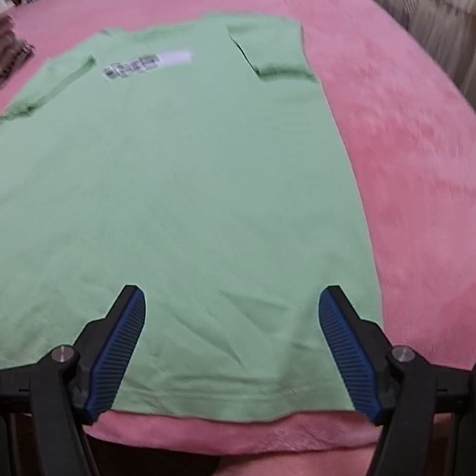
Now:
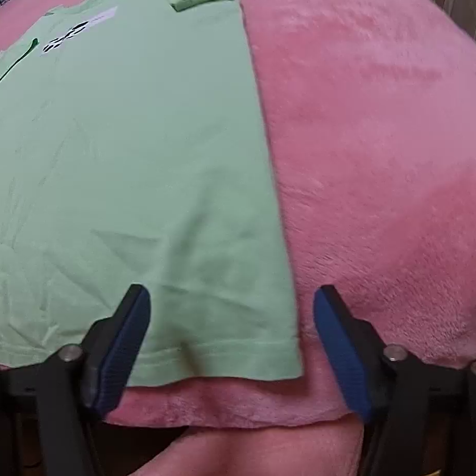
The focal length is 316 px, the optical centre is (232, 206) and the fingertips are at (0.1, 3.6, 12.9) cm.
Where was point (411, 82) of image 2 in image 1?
[462, 197]
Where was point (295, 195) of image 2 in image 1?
[388, 282]
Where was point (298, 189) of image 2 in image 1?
[390, 278]
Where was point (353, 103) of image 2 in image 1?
[425, 213]
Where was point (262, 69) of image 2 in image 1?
[355, 168]
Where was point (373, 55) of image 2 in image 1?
[437, 170]
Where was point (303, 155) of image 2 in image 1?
[392, 252]
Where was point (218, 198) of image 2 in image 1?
[335, 279]
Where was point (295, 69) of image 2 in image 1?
[381, 173]
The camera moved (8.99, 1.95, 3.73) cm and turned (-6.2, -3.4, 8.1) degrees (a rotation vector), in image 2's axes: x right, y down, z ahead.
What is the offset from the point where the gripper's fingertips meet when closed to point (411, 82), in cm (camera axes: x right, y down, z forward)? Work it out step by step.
In image 1: (462, 197)
Lens distortion: too large to triangulate
Depth: about 16.2 cm
Right of the camera: about 11.1 cm
Down from the camera: about -7.7 cm
Offset = (right, down, depth) - fingertips = (11.1, -7.7, 16.2) - (0.1, 3.6, 12.9) = (11.0, -11.3, 3.3) cm
Between the fingers? no
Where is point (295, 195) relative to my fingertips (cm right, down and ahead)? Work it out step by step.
In image 1: (388, 282)
Lens distortion: too large to triangulate
Depth: about 14.8 cm
Right of the camera = (x - centre x) * depth / focal length = (295 - 232) * 14.8 / 316 = 3.0 cm
Down from the camera = (y - centre y) * depth / focal length = (195 - 206) * 14.8 / 316 = -0.5 cm
Offset = (right, down, depth) - fingertips = (3.0, -0.5, 14.8) - (0.1, 3.6, 12.9) = (2.9, -4.1, 1.9) cm
Between the fingers? no
